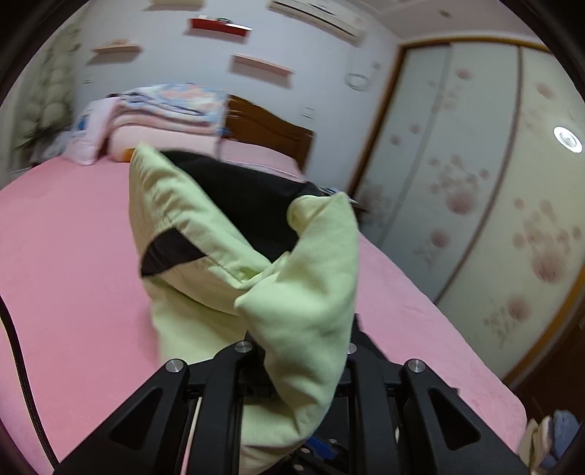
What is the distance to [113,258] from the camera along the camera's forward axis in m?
0.358

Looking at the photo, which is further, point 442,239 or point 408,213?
point 408,213

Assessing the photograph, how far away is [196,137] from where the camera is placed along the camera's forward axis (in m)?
0.960

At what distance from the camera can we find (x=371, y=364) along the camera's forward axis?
0.070 m

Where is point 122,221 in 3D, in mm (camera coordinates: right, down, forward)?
(-451, -70, 473)

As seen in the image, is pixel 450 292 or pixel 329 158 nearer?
pixel 450 292

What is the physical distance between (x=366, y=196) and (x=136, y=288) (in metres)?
1.965

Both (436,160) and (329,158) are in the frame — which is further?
(329,158)

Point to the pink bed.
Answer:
[73,255]

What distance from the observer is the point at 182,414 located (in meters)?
0.052

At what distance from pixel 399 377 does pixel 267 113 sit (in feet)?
5.903

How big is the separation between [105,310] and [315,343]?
1.196 ft

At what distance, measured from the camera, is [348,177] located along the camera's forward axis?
205.9 centimetres

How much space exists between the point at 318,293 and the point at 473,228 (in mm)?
1394

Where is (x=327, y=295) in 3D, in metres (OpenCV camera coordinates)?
(0.011, 0.015, 0.069)

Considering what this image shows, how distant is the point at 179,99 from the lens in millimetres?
856

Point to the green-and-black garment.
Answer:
[238,234]

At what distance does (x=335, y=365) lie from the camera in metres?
0.067

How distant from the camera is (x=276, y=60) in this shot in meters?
1.329
